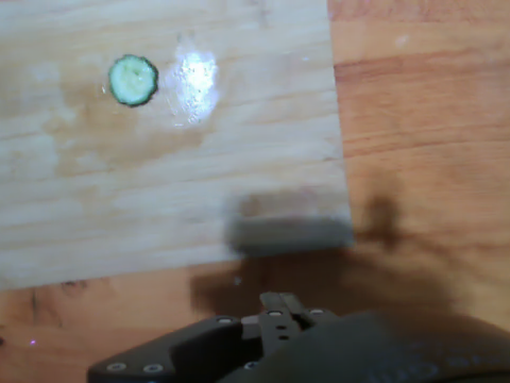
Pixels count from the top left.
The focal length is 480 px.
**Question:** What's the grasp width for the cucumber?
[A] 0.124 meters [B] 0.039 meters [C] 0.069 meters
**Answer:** B

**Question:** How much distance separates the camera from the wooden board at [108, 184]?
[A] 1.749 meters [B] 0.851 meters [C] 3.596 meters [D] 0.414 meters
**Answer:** D

